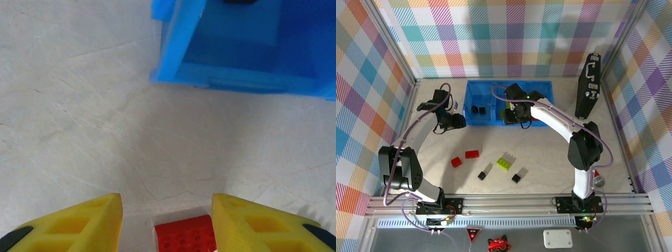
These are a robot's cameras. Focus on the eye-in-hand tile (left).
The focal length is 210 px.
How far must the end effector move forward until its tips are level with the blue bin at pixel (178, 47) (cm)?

~6.0 centimetres

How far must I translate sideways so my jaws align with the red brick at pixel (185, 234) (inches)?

0.8 inches to the right

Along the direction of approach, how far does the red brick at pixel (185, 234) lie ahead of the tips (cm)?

~7.2 centimetres

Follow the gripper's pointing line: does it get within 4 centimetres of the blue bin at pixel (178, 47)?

no

